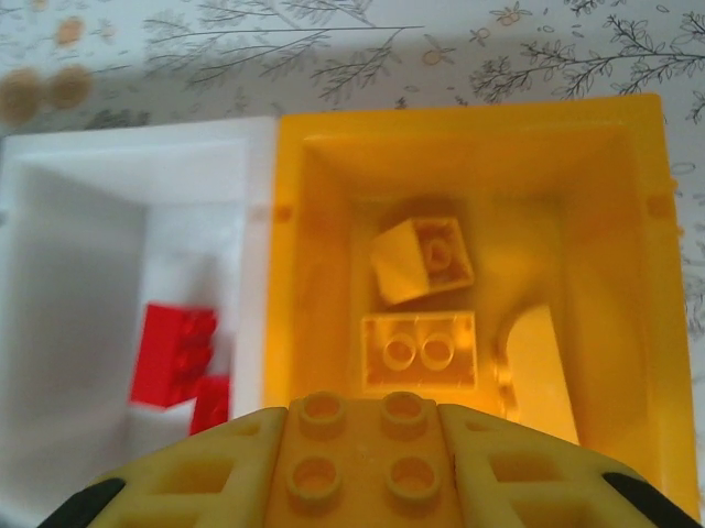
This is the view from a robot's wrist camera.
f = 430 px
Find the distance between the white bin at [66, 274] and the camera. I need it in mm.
196

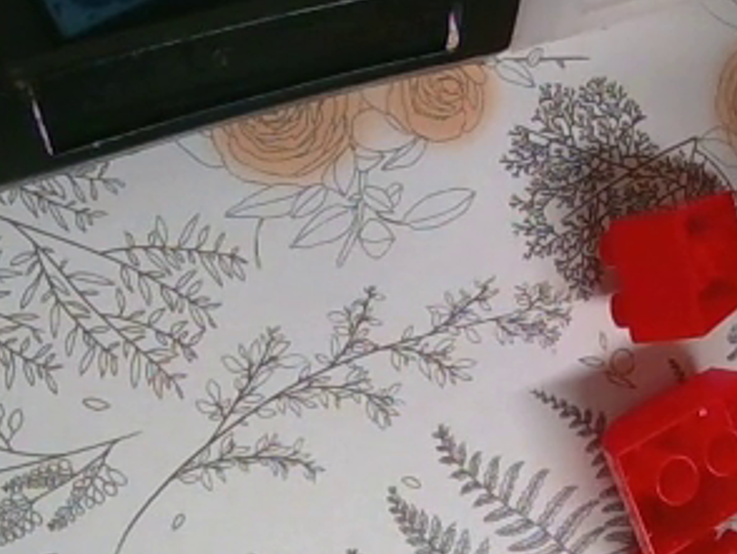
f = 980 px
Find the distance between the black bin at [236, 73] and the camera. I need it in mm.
198

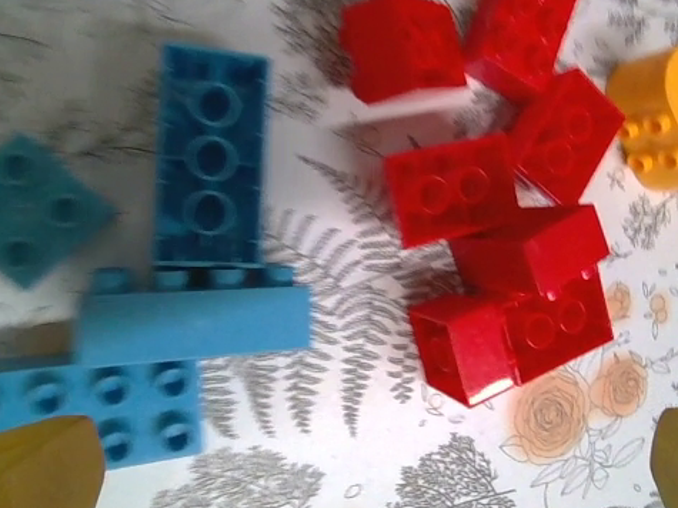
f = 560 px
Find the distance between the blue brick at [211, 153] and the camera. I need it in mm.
167

